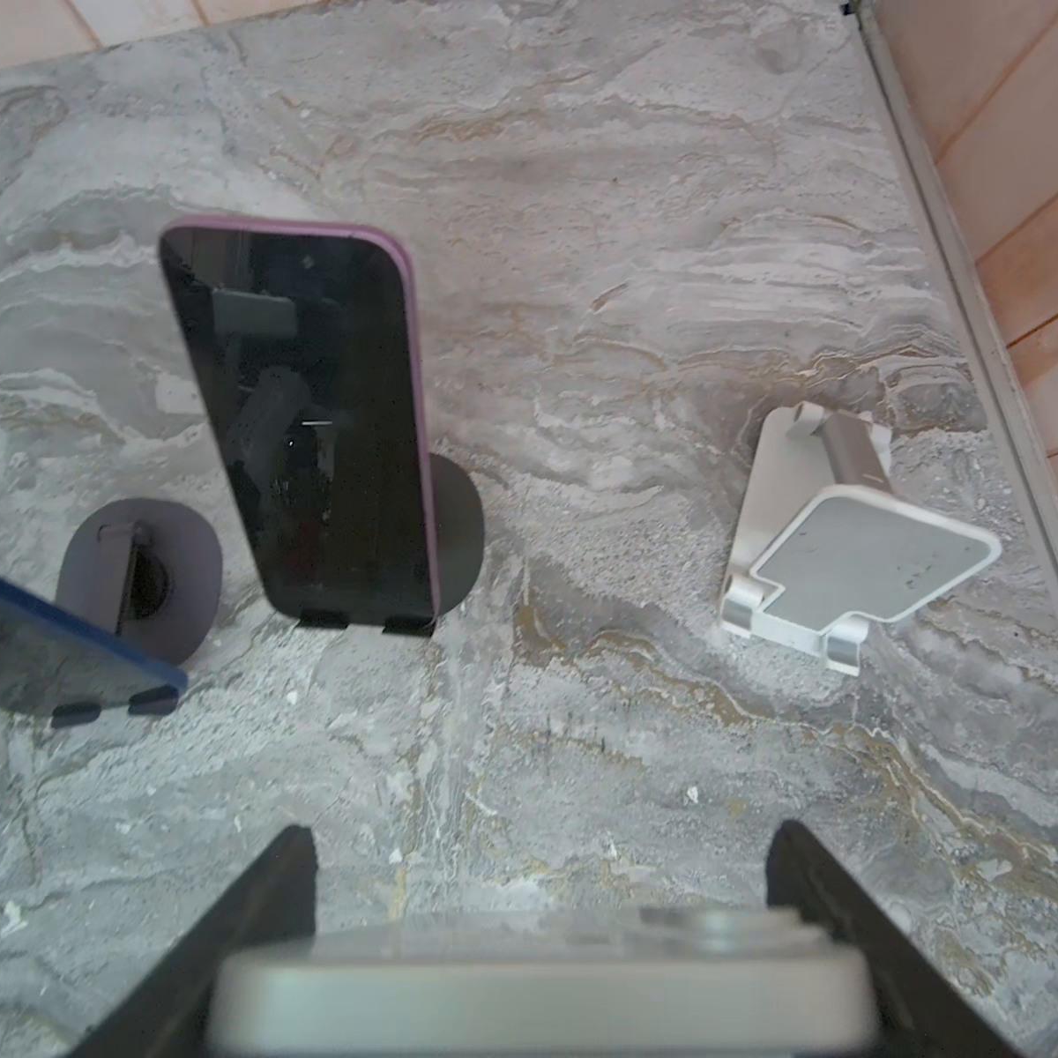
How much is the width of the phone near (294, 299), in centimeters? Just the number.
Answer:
7.0
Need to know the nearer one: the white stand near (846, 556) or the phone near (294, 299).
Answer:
phone
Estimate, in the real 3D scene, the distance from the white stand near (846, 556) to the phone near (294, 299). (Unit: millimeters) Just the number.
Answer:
211
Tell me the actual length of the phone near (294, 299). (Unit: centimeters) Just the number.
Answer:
14.5
